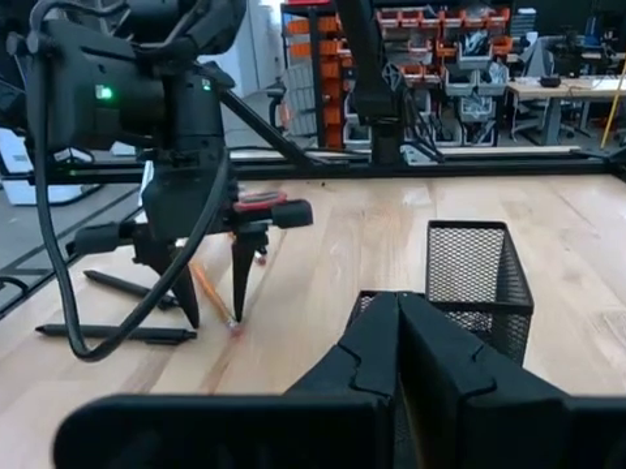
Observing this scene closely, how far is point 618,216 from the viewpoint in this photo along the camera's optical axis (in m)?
0.498

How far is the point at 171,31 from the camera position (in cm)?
31.1

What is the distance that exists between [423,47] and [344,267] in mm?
1977

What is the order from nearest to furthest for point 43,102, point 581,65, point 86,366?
point 43,102
point 86,366
point 581,65

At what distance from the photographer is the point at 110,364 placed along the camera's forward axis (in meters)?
0.336

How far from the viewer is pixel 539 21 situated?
3.346 m

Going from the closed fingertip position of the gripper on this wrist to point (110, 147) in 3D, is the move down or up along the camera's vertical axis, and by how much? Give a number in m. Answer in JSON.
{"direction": "up", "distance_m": 0.076}

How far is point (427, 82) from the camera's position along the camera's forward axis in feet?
6.930

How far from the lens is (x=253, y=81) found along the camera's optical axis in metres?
5.295

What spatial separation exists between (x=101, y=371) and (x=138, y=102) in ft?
0.658

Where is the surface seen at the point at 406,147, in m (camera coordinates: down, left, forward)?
(-0.147, -0.160, 0.702)

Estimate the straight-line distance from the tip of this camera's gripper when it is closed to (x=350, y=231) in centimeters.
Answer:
41.3

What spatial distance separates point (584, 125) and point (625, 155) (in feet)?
10.486

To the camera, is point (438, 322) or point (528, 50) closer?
point (438, 322)

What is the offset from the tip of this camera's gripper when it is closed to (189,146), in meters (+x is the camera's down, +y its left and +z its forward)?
(-0.083, 0.109, 0.206)

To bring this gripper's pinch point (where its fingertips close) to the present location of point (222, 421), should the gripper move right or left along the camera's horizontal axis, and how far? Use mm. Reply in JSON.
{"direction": "left", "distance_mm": 28}

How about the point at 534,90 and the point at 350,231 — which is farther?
the point at 534,90

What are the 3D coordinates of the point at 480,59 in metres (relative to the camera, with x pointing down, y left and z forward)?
(-0.868, -0.831, 1.997)

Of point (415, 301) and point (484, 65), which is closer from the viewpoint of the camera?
point (415, 301)

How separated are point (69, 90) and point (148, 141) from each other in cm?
5.8

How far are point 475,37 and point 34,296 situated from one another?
2152 mm

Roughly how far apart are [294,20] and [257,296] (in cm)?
244.3

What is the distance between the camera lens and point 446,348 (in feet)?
0.228

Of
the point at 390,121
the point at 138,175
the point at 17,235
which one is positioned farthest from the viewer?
the point at 17,235

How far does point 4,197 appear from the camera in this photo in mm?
3370

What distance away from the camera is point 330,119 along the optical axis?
8.414 feet

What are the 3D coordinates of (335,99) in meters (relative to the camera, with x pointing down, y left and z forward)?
(-0.801, -0.142, 2.487)
